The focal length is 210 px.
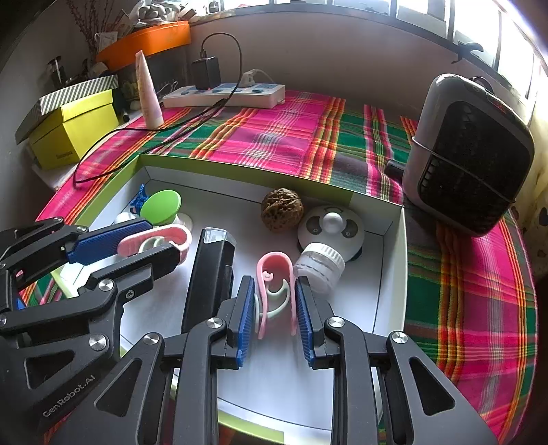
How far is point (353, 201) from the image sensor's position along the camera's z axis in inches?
5.25

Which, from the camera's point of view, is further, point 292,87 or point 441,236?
point 292,87

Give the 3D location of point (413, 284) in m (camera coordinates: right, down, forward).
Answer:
(0.103, 0.040, 0.125)

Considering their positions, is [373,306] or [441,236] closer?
[373,306]

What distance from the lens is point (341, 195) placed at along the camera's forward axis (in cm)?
13.4

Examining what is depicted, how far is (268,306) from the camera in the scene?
11.1 centimetres

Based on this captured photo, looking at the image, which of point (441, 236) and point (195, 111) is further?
point (195, 111)

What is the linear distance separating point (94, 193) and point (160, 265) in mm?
216

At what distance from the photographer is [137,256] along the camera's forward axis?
8.8 centimetres

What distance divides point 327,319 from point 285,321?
43 mm

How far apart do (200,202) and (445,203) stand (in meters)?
0.214

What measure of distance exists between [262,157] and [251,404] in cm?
21.1

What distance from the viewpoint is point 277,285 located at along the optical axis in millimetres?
119

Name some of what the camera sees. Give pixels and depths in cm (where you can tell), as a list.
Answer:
- small jar (320, 265): 11.0 cm
- round white gadget (331, 229): 12.6 cm
- yellow box (74, 135)
- grey heater (469, 154)
- black bar (211, 274): 10.6 cm
- walnut (282, 211): 13.4 cm

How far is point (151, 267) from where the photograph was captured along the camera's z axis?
0.091m

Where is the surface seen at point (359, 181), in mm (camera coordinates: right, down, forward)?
(84, -46, 188)

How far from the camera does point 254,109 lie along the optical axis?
0.296 meters

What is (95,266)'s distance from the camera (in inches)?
5.07
